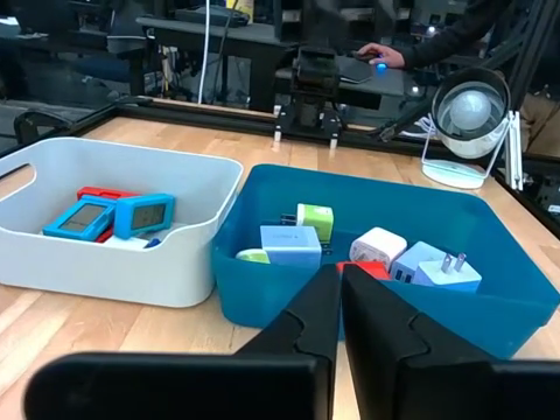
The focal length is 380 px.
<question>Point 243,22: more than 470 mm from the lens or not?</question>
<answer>yep</answer>
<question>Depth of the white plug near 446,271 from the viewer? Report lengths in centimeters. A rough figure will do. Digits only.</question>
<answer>29</answer>
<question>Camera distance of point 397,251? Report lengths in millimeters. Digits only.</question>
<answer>359</answer>
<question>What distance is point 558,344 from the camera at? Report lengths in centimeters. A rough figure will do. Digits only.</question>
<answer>31</answer>
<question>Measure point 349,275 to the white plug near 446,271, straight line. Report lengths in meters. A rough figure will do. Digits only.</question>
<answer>0.23</answer>
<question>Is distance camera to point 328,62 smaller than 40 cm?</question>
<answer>nope</answer>
